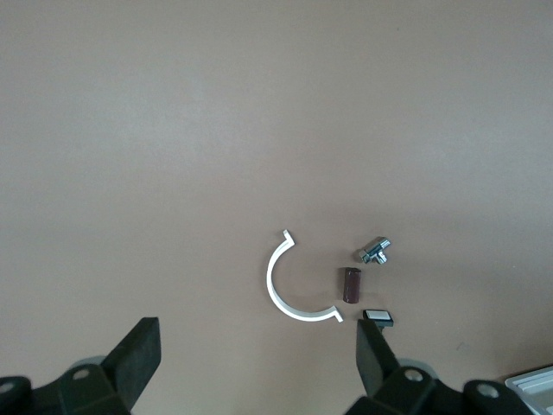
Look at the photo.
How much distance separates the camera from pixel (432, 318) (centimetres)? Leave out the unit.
64.6
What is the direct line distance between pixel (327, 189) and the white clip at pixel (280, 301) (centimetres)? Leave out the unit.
22.7
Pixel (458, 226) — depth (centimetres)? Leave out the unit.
62.2
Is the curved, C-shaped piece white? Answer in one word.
Yes
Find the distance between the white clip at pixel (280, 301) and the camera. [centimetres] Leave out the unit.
63.2
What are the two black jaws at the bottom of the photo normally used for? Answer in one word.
Gripping
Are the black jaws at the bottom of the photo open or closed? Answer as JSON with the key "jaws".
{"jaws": "open"}
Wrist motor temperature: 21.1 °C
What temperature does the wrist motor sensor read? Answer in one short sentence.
The wrist motor temperature is 21.1 °C.
